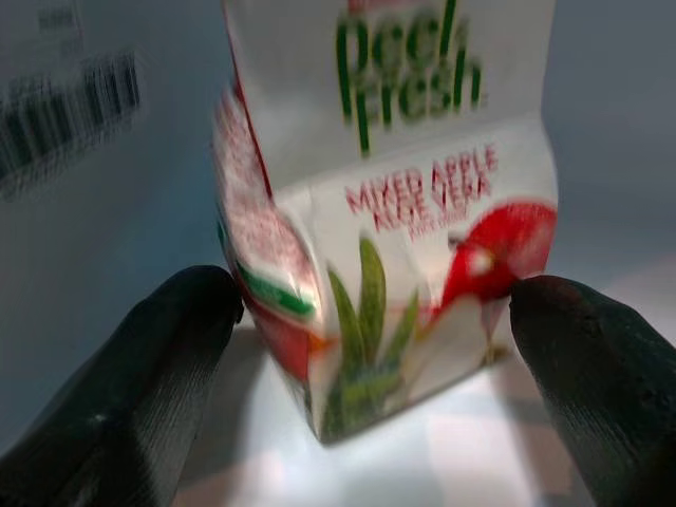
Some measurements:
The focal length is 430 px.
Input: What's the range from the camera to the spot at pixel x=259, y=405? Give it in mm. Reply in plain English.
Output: About 105 millimetres from the camera.
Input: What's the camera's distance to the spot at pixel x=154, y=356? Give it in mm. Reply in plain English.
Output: Roughly 63 millimetres.
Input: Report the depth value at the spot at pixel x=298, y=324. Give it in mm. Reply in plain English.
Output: Looks like 77 millimetres.
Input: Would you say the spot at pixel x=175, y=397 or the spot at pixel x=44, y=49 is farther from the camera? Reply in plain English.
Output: That would be the spot at pixel x=44, y=49.
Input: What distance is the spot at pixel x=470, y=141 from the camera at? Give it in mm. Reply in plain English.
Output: The spot at pixel x=470, y=141 sits about 86 millimetres away.
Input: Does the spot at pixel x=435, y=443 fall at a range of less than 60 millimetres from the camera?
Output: no
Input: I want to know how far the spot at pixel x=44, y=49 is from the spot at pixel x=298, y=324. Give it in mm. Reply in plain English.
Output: Roughly 78 millimetres.
